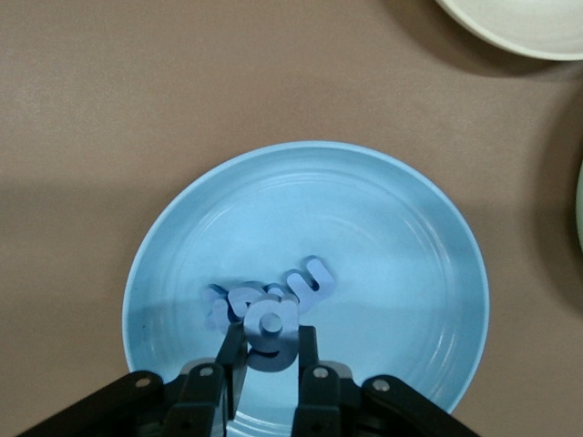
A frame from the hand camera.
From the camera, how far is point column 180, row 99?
Close to 18.8 centimeters.
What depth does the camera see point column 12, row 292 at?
That's 19.7 centimeters.
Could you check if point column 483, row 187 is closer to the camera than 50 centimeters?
yes
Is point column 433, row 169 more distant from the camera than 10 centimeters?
yes
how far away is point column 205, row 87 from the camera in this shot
The depth is 18.8 centimeters.
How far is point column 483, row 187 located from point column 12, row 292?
Just about 28.0 centimeters.
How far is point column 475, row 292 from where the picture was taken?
Somewhere near 19.6 centimeters.
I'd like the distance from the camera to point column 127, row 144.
Roughly 18.9 centimeters.
